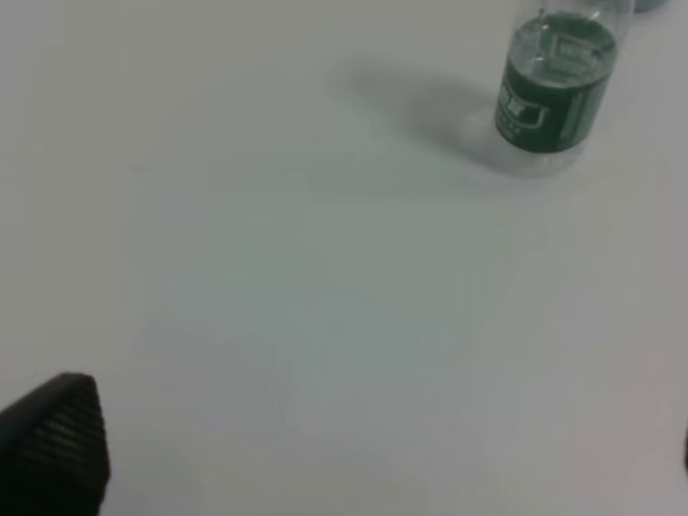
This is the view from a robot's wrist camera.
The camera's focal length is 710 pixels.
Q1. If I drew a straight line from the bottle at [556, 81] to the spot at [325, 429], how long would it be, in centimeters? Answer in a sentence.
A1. In the real scene, the bottle at [556, 81] and the spot at [325, 429] are separated by 20.5 centimeters, point to point.

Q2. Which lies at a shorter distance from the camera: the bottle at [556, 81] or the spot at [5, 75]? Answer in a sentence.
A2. Between the bottle at [556, 81] and the spot at [5, 75], the one that comes first in depth is the bottle at [556, 81].

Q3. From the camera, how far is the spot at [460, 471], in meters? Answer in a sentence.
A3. Relative to the camera, the spot at [460, 471] sits at a depth of 0.301 meters.

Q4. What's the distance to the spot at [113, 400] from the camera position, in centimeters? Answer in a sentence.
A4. The estimated depth of the spot at [113, 400] from the camera is 32.5 centimeters.

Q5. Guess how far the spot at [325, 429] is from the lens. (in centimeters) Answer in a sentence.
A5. From the lens, the spot at [325, 429] is about 31.4 centimeters away.

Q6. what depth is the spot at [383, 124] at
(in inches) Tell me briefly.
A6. The spot at [383, 124] sits 17.1 inches from the camera.

